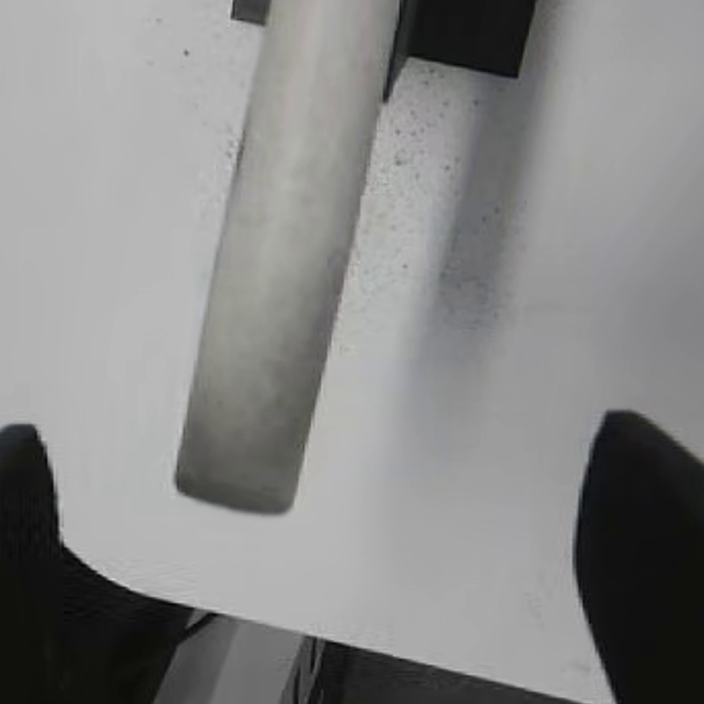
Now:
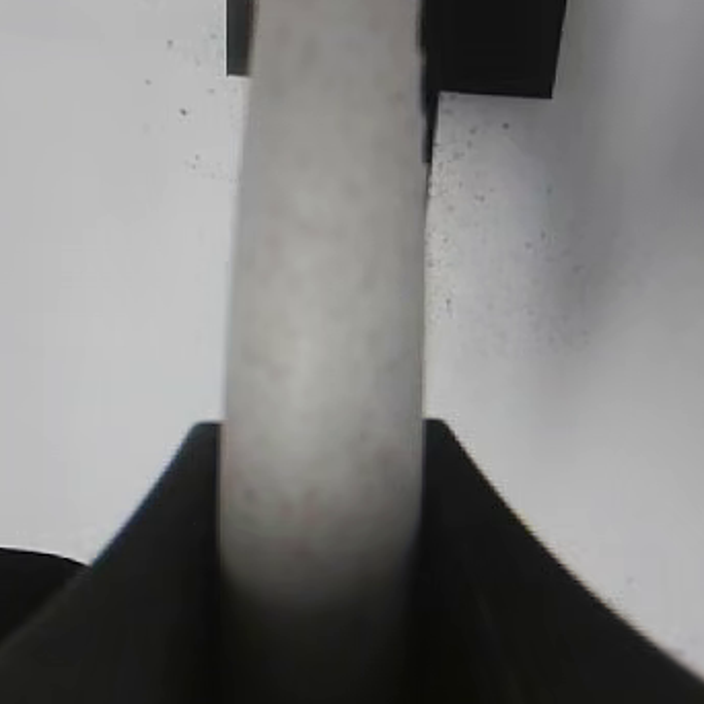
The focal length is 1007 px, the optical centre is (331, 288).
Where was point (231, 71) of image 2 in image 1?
[235, 17]
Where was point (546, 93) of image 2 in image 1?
[513, 73]
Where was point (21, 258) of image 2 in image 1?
[12, 179]
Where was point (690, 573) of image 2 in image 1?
hidden
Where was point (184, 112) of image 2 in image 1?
[187, 54]
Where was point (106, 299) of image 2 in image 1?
[85, 229]
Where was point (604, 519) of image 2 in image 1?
[529, 509]
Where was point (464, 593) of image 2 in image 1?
on the gripper
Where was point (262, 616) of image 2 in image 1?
moved
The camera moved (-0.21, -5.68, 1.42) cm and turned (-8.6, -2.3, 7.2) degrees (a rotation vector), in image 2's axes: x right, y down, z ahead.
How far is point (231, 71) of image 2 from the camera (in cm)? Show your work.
Match in image 1: (235, 17)
Lens distortion: small
Without the rotation = (235, 17) rotated by (8.6, 2.3, -7.2) degrees = (227, -139)
Shift in y = -139 - 71 = -210 px
Pixels from centre = -139 - 288 = -427 px
Depth = (focal length × move down - pixels from centre × move ahead) / shift = (1007 × (-5.68) - (-427) × 1.42) / (-210) = (-5719.76 - (-606.34)) / (-210) = -5113.42 / (-210) = 24.3 cm
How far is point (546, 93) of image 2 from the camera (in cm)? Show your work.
Match in image 1: (513, 73)
Lens distortion: small
Without the rotation = (513, 73) rotated by (8.6, 2.3, -7.2) degrees = (525, -119)
Shift in y = -119 - 93 = -212 px
Pixels from centre = -119 - 288 = -407 px
Depth = (focal length × move down - pixels from centre × move ahead) / shift = (1007 × (-5.68) - (-407) × 1.42) / (-212) = (-5719.76 - (-577.94)) / (-212) = -5141.82 / (-212) = 24.3 cm
